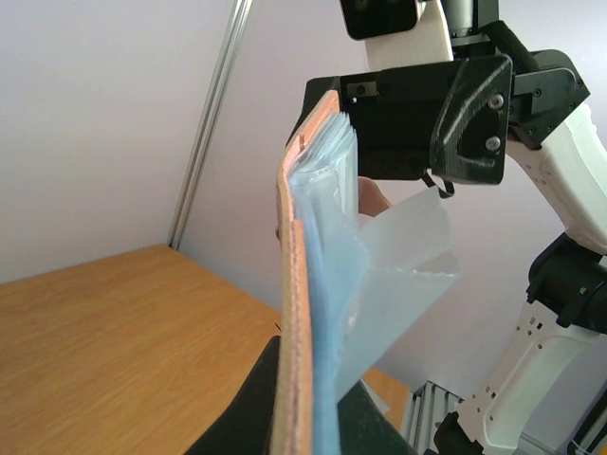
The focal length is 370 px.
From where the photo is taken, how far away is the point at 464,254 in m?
0.751

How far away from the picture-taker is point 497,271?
73.2cm

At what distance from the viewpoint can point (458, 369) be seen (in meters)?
0.789

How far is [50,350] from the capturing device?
21.59 inches

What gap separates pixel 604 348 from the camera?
2.220 feet

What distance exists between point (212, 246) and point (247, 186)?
0.629 ft

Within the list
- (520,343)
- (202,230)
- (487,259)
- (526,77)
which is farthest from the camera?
(202,230)

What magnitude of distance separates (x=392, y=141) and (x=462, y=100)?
68 mm

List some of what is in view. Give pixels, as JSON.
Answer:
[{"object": "holder", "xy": [301, 285]}]

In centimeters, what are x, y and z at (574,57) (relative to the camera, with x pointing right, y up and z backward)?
(46.9, 28.7, -63.0)

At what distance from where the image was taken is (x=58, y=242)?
2.318ft

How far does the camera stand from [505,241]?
719mm

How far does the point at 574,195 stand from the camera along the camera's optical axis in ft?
1.095

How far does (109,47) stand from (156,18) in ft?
0.373

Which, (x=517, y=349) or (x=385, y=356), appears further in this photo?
(x=385, y=356)

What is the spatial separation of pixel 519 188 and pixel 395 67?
0.602 meters

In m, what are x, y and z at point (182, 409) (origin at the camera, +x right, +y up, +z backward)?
(-0.171, -0.268, -0.533)

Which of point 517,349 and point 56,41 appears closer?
point 517,349
